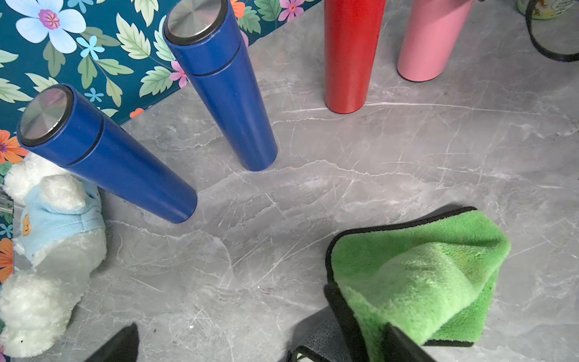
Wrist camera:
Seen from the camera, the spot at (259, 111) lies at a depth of 30.4 cm.
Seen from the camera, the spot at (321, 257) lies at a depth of 33.4 cm.
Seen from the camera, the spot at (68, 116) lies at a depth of 19.4 cm.
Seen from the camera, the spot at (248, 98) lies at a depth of 27.3 cm.
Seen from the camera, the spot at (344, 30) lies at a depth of 28.9 cm.
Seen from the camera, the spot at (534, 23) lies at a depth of 42.7 cm.
